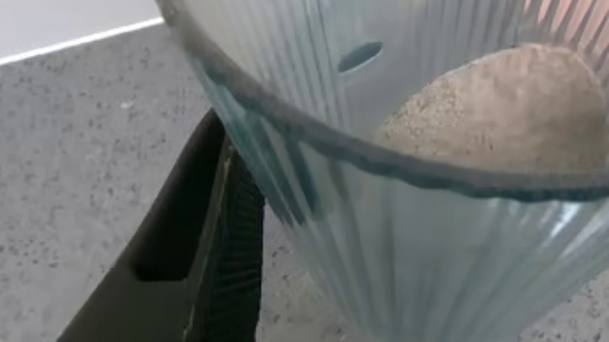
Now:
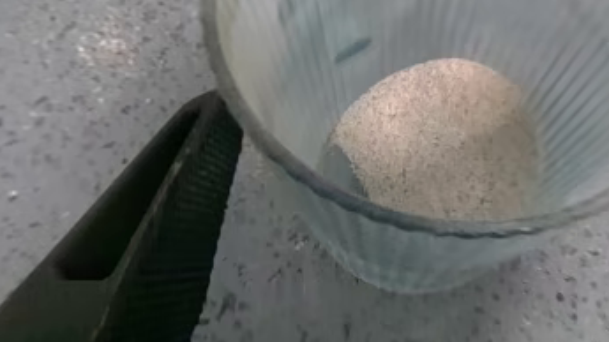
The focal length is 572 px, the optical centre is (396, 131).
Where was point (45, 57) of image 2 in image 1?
hidden
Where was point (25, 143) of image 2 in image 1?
hidden
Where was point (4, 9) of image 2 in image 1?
[147, 175]
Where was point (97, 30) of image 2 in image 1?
hidden
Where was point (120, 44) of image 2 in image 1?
hidden
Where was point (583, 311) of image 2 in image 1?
out of view
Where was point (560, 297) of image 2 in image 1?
out of view
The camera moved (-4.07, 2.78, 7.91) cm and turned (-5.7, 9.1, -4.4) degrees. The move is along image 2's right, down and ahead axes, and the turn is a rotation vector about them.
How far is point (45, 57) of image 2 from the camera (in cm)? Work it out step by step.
Same point in image 1: hidden, so can't triangulate
Depth ≈ 20.5 cm
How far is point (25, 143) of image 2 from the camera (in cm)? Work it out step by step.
Same point in image 1: hidden, so can't triangulate
Depth ≈ 19.2 cm
